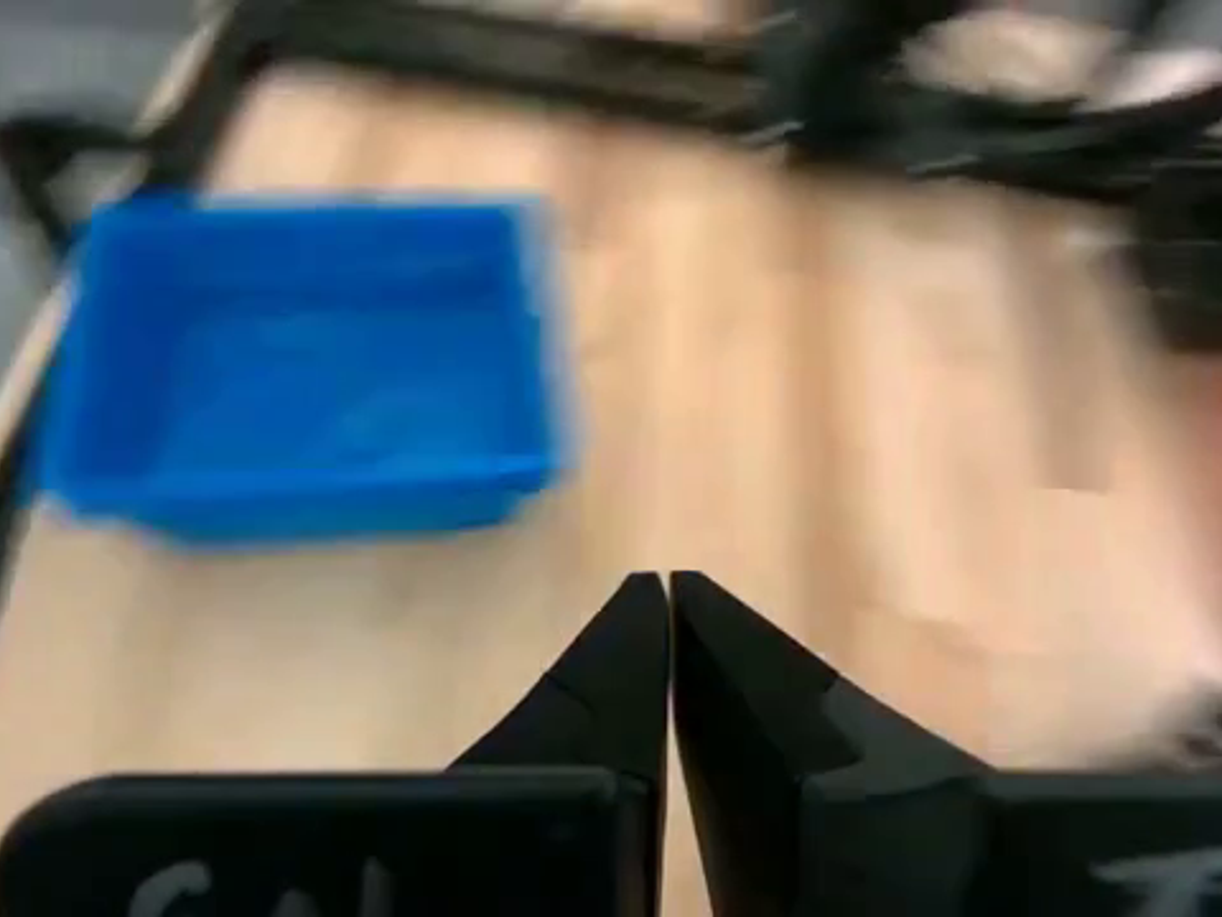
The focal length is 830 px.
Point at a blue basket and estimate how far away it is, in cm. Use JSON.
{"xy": [299, 370], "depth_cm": 31.8}
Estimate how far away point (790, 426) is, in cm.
41.7
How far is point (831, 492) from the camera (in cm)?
40.2
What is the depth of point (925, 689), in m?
0.361
